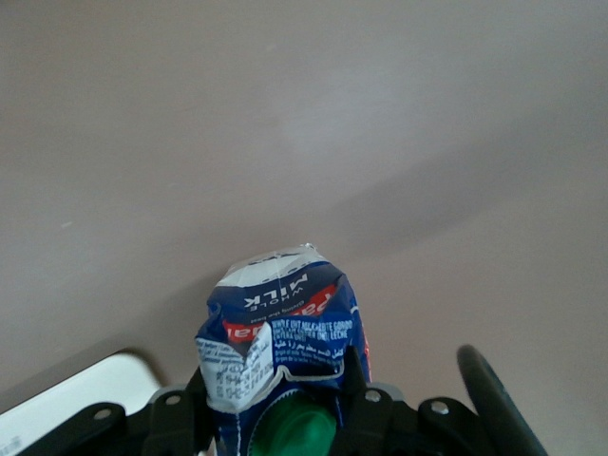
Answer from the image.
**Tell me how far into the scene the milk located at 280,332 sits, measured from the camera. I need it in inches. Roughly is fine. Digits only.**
5

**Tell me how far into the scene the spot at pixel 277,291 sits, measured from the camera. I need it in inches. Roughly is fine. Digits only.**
6

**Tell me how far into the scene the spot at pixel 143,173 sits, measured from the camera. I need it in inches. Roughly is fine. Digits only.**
17

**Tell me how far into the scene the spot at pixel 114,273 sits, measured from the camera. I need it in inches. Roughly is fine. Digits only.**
18

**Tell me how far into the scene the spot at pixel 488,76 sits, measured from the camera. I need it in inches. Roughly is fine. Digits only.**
18

